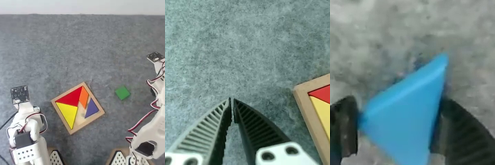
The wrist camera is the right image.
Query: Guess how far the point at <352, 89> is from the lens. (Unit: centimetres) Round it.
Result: 12 cm
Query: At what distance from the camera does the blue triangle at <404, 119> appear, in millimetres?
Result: 114 mm
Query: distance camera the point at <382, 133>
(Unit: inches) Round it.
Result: 5 in
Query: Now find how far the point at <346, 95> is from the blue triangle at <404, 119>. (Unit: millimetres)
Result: 20 mm
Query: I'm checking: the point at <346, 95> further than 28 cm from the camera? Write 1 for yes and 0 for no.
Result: 0
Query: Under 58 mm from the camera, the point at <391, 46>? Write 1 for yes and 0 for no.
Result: 0
